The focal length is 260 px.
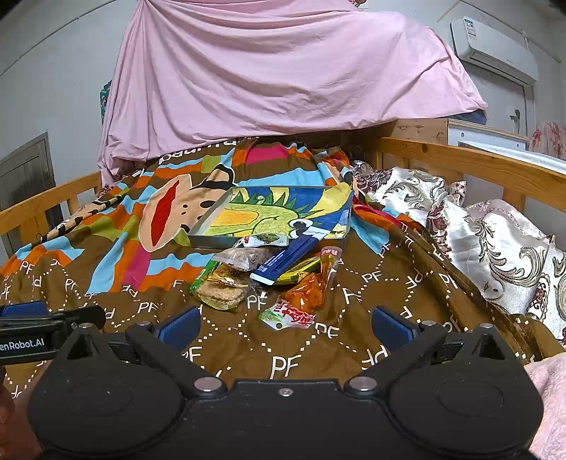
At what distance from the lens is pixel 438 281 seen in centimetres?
27.9

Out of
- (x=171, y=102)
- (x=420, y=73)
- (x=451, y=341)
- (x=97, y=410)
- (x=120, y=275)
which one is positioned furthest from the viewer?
(x=171, y=102)

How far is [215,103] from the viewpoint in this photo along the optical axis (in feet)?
2.95

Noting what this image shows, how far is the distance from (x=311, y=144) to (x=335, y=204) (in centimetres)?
39.0

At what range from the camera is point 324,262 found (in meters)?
0.38

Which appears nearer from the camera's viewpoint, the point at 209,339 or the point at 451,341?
the point at 451,341

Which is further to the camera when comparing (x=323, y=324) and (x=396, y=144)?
(x=396, y=144)

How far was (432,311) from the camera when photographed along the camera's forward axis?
272 mm

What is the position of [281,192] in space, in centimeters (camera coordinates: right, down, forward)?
(-1.4, -14.4, 73.4)

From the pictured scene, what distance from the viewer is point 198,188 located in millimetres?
750

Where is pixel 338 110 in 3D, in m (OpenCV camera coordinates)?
(0.179, -0.463, 0.821)

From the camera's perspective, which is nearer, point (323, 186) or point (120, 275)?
point (120, 275)

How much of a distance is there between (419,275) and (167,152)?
985mm

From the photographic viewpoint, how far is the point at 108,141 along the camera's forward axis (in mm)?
886

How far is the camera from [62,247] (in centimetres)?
42.1

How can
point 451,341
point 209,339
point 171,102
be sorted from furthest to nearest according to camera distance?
point 171,102 > point 209,339 > point 451,341

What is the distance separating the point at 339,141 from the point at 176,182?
628 mm

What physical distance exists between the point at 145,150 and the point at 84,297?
33.61 inches

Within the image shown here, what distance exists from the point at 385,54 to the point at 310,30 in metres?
0.29

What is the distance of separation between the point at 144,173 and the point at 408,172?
854mm

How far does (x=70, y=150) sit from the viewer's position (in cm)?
109.9

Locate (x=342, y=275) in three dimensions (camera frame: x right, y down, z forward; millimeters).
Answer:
(87, 49, 401)

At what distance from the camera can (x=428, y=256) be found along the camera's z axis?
12.82 inches
